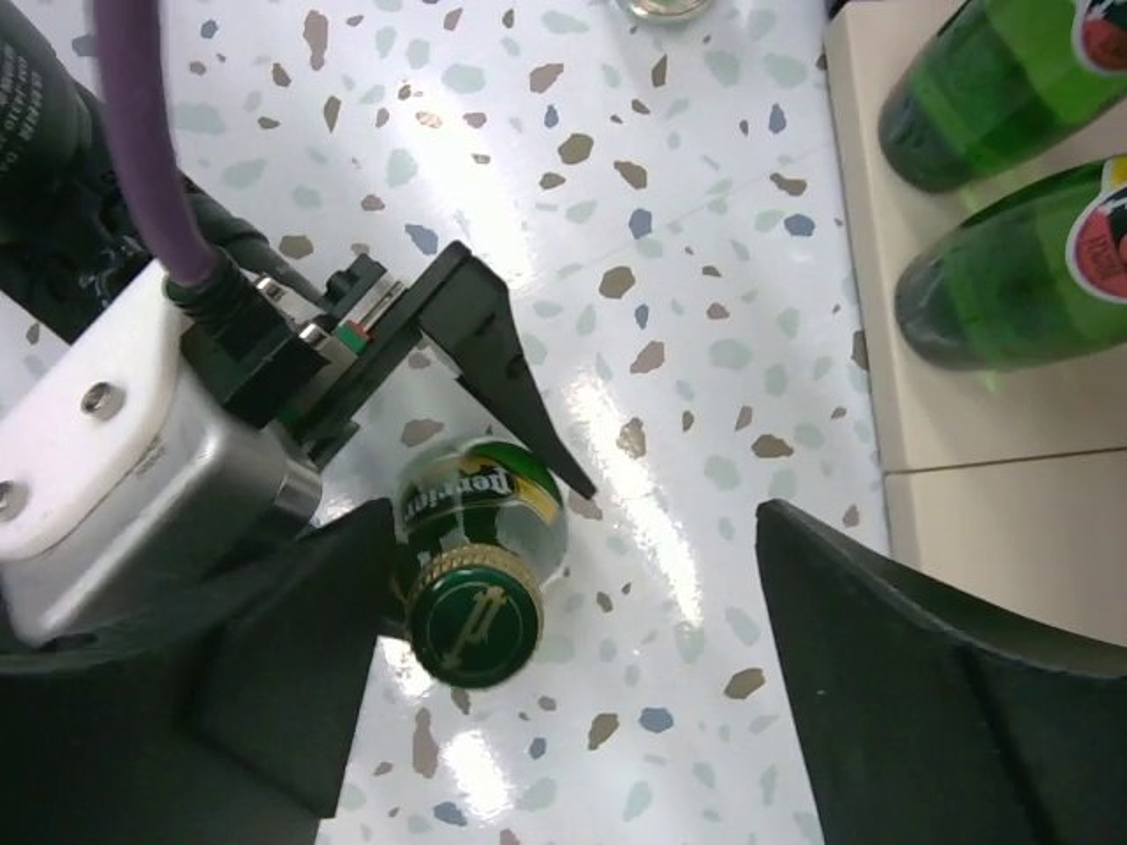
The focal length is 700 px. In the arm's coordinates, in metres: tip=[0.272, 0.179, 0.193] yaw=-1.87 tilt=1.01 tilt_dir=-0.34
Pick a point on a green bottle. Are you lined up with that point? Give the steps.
Green bottle: pixel (1015, 74)
Spot straight below the gripper: (547, 520)
Gap right in the image ~ 0.166 m
Gap up in the image ~ 0.161 m
Image right, in the arm's axes = (cos(yaw), sin(yaw)) = (cos(-1.87), sin(-1.87)) = (-0.295, -0.956)
Image up, in the arm's axes = (-sin(yaw), cos(yaw)) = (0.956, -0.295)
Move = gap right * image right + gap up * image up = 0.166 * (-0.295, -0.956) + 0.161 * (0.956, -0.295) = (0.105, -0.206) m
Goal = tip + move = (0.272, 0.179) + (0.105, -0.206) = (0.377, -0.027) m
Distance to move = sqrt(0.105**2 + (-0.206)**2) = 0.231 m
Lined up (within 0.02 m)? 0.231 >= 0.02, so no
